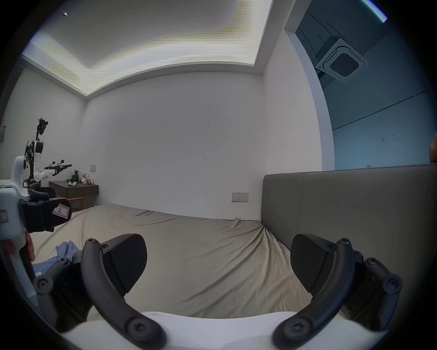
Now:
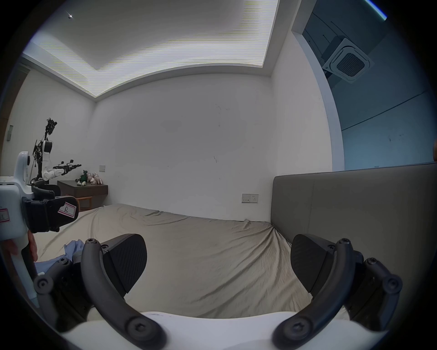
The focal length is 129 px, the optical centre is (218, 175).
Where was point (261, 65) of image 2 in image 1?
[252, 64]
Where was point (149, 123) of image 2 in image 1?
[139, 122]
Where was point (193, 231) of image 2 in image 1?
[183, 231]
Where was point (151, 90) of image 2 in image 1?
[142, 88]
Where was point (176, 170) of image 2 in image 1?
[166, 169]
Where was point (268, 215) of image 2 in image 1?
[258, 213]
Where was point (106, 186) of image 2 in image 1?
[96, 186]
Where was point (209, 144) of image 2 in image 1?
[199, 142]
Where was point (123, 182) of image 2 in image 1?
[114, 181]
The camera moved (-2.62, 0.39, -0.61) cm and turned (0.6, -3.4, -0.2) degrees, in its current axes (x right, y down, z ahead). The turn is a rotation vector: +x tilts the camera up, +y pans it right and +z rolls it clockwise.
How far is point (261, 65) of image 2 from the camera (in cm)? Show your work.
Match in image 1: (252, 64)
Lens distortion: too large to triangulate
Estimated depth ≈ 125.6 cm
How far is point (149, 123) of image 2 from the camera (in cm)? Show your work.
Match in image 1: (139, 122)
Lens distortion: too large to triangulate
Estimated depth ≈ 148.0 cm
